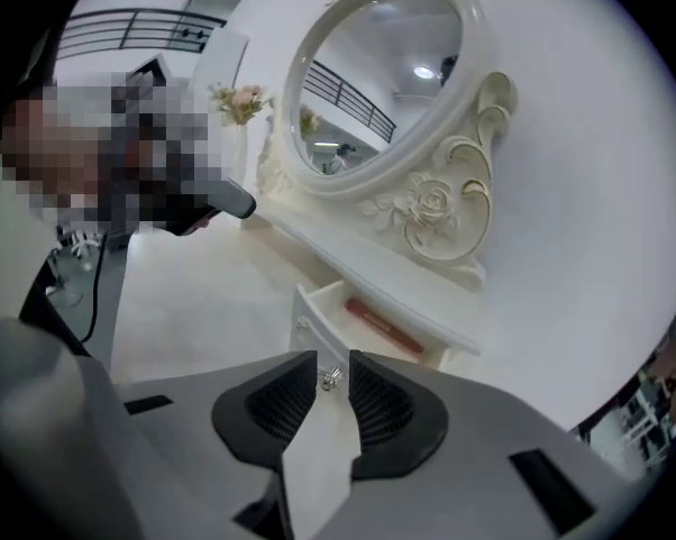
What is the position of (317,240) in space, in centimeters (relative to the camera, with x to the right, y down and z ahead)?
(-3.1, -4.4, 25.3)

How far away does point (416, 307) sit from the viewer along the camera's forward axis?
0.520ft

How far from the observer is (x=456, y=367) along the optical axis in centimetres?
21.5

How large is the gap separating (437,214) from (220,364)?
332 mm

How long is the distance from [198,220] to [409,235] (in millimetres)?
285

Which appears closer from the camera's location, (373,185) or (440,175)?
(440,175)

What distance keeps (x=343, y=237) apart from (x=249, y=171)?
454mm

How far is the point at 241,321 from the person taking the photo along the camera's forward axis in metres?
0.214

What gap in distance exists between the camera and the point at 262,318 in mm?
228

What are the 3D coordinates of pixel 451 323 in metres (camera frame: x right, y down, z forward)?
(0.113, 0.053, 0.146)

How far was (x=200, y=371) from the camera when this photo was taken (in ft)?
0.465

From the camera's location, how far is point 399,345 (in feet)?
0.652

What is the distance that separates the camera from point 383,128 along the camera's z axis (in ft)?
12.452

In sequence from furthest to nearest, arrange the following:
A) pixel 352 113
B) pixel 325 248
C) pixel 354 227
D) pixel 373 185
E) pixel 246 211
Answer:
pixel 352 113
pixel 354 227
pixel 373 185
pixel 325 248
pixel 246 211

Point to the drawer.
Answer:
(313, 316)

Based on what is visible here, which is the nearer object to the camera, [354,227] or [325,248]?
[325,248]

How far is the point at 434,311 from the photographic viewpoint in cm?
15.9

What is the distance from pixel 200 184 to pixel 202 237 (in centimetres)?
37.0
